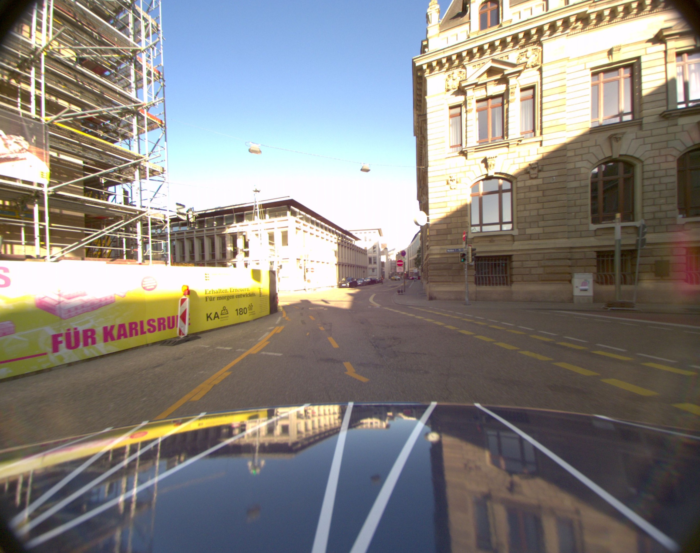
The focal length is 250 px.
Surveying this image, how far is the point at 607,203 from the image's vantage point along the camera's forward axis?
16.0 metres

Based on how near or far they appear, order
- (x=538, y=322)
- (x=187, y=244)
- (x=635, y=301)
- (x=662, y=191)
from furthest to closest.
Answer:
(x=187, y=244) → (x=662, y=191) → (x=635, y=301) → (x=538, y=322)

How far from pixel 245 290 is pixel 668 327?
45.7 feet

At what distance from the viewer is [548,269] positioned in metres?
13.5

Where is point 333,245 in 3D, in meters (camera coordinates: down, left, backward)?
(-5.69, 2.99, -41.85)

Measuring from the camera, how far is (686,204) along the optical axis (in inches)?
473

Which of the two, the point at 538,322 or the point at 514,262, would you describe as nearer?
the point at 538,322

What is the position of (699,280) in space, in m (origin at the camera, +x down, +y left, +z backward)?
(0.04, -16.62, -11.75)

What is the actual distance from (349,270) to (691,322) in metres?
44.7

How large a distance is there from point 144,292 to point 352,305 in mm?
9472

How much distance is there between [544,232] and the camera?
1359 cm

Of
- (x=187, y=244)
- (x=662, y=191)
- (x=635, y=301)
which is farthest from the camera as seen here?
(x=187, y=244)

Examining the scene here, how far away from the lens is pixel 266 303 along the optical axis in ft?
34.8

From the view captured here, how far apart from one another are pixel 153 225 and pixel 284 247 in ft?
62.8

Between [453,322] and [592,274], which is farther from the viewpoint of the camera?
[592,274]

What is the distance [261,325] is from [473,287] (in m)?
12.2

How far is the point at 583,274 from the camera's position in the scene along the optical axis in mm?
12831

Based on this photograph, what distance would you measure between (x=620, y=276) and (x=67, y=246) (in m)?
23.2

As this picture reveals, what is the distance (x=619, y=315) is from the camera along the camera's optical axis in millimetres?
10130

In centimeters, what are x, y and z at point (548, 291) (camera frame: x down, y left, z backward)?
(65, -1085, -1350)

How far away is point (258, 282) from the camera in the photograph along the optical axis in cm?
992

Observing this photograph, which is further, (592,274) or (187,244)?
(187,244)

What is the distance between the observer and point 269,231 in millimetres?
29794
